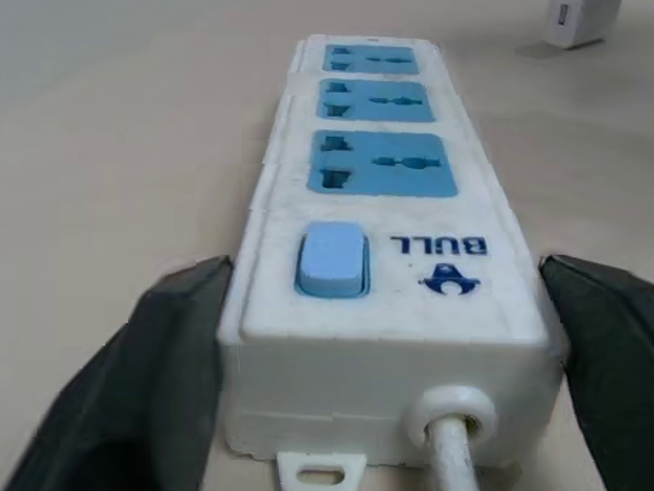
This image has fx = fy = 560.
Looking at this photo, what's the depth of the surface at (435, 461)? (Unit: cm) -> 9.3 centimetres
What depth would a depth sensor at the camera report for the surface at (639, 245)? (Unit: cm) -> 18.2 centimetres
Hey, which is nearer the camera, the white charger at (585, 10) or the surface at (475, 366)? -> the surface at (475, 366)
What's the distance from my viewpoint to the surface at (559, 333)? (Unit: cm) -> 9.1 centimetres
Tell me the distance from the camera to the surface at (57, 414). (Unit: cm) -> 6.7 centimetres
